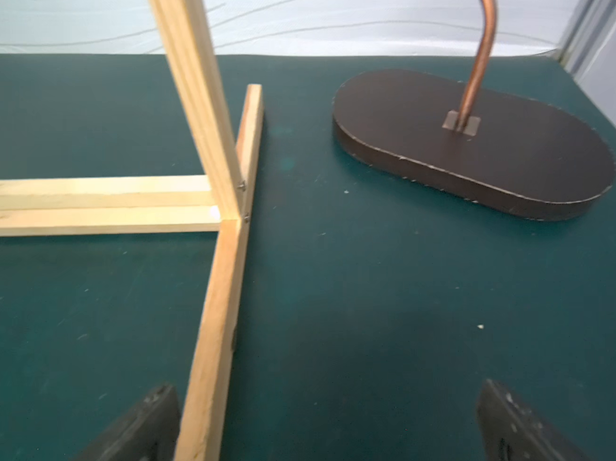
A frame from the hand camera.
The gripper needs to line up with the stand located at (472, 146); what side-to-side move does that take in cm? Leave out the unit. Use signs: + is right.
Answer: +11.9
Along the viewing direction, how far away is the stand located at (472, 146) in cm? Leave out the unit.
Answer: 25.2
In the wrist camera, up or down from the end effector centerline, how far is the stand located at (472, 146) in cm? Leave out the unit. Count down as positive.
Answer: -2.8
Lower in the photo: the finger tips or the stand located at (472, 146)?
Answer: the finger tips
